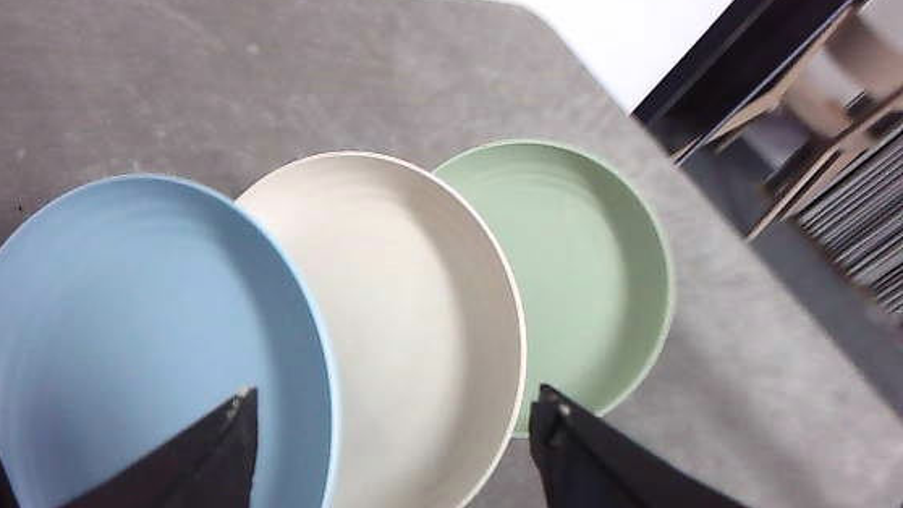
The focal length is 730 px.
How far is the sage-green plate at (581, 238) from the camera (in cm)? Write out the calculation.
Actual size ≈ 18.6 cm
Opposite edges: (531, 141), (612, 407)
Size in the image = √((612 - 531)² + (407 - 141)²) = 278 px
Distance = focal length × actual size / size in the image = 730 × 18.6 / 278 = 48.8 cm
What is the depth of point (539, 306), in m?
0.505
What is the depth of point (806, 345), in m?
0.865
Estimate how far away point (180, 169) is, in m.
0.549
